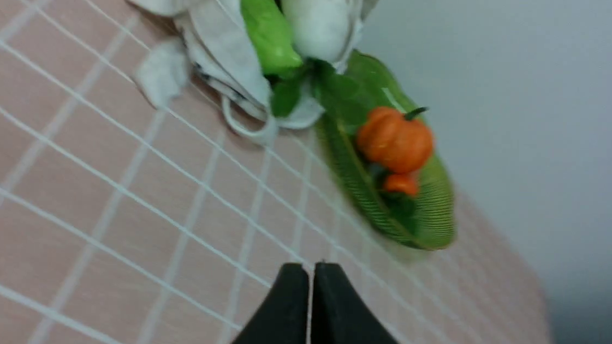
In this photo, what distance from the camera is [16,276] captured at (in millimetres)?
211

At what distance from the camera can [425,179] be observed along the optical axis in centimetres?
61.2

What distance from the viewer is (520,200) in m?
0.776

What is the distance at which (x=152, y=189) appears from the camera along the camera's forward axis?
11.43 inches

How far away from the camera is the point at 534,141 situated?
27.35 inches

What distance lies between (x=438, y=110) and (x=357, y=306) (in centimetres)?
61.9

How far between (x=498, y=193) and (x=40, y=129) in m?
0.679

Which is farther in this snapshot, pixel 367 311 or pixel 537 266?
pixel 537 266

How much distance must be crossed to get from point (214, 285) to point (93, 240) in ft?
0.261

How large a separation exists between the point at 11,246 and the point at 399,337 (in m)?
0.335

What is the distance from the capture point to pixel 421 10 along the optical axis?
592mm

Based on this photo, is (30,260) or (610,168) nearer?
(30,260)

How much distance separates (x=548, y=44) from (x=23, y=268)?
1.962 feet

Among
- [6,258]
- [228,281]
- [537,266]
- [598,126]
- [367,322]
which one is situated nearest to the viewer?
[367,322]

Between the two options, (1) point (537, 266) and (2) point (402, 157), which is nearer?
(2) point (402, 157)

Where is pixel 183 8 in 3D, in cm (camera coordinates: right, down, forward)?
(-8.0, -10.7, 32.4)

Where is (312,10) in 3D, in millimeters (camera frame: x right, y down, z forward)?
(5, -131, 401)

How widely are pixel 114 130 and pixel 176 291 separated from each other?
0.331 ft

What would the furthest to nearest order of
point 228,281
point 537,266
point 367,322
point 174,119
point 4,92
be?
point 537,266 → point 174,119 → point 228,281 → point 4,92 → point 367,322

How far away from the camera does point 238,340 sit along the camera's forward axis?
0.081 meters

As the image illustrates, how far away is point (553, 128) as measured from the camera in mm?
675

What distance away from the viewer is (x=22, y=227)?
22.2 centimetres

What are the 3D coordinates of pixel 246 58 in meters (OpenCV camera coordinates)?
(-0.040, -0.077, 0.336)
